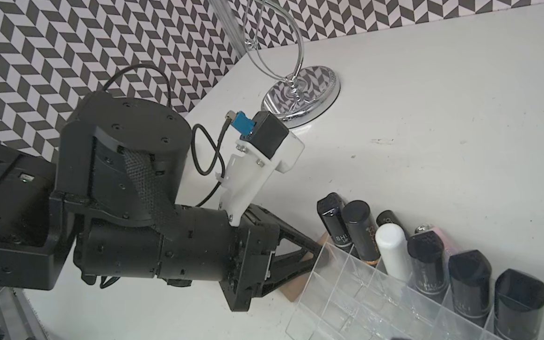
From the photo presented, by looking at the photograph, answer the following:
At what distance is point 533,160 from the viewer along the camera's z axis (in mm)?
304

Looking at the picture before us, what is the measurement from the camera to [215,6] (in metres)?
0.809

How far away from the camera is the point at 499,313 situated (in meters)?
0.173

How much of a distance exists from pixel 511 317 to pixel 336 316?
0.458 feet

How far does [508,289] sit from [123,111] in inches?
9.50

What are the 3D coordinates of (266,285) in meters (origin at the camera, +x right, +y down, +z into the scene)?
(-0.005, 0.098, 0.284)

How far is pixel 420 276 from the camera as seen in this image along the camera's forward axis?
0.702 feet

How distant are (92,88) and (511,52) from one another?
2.363 ft

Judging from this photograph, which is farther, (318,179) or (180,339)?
(318,179)

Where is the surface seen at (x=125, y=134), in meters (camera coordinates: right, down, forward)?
(-0.087, -0.019, 0.187)

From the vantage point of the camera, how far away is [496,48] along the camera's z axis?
17.17 inches

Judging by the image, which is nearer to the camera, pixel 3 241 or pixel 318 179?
pixel 3 241

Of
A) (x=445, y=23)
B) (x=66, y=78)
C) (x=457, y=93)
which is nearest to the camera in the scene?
(x=457, y=93)

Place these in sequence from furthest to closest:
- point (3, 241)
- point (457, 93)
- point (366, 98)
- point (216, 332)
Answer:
point (366, 98), point (457, 93), point (216, 332), point (3, 241)

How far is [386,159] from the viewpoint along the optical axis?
384 mm

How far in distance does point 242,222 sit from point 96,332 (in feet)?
0.927

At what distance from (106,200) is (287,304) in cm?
19.2

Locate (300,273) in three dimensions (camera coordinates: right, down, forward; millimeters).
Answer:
(29, 96, 308)

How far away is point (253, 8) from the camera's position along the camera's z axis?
772mm

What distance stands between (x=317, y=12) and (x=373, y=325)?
60.6cm

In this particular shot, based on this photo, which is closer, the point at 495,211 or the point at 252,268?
the point at 252,268

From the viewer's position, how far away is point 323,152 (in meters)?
0.442

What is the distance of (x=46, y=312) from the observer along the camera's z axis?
1.508ft
